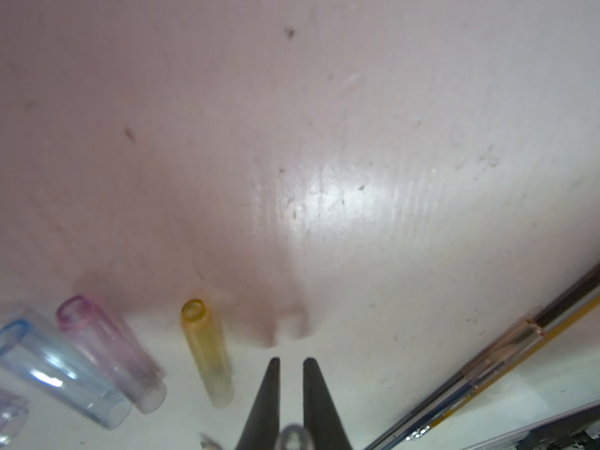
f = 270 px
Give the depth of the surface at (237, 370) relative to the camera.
about 4.1 inches
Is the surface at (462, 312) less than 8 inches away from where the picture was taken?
yes
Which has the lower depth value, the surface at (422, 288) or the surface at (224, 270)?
the surface at (224, 270)
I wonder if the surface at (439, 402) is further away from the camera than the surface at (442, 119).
yes
